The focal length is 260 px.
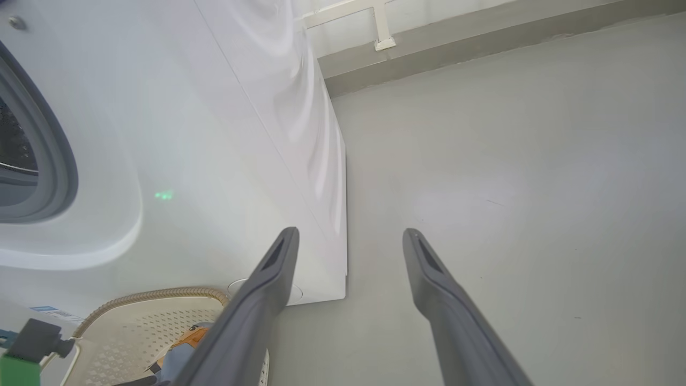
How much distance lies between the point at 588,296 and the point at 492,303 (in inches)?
4.57

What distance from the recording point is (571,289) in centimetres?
33.3

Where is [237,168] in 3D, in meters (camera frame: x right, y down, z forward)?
(-0.081, -0.020, 0.207)

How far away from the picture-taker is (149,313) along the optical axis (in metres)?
0.40

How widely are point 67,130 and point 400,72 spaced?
0.81 meters

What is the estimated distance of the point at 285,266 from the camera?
8.4 cm

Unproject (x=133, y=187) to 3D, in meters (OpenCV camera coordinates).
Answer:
(-0.197, -0.006, 0.247)

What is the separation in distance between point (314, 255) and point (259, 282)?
0.785 ft

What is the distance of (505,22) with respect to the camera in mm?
763

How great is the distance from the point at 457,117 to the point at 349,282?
481mm

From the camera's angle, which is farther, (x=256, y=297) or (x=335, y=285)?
(x=335, y=285)

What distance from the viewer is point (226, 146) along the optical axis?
190 mm

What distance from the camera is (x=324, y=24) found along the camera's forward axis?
2.797 ft

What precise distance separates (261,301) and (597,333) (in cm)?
41.6

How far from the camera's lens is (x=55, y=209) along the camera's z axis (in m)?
0.28

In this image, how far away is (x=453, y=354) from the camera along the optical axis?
2.44 inches

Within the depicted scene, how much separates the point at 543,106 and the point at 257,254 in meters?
0.68

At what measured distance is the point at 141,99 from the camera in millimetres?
165

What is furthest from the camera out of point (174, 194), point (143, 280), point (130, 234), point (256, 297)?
point (143, 280)

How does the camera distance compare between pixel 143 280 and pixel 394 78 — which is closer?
pixel 143 280

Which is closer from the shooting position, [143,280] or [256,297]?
[256,297]

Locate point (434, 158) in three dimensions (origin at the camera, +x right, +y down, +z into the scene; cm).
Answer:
(20.8, -7.7, 57.1)

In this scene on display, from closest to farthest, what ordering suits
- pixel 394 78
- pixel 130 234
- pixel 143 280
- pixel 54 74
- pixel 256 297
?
pixel 256 297, pixel 54 74, pixel 130 234, pixel 143 280, pixel 394 78
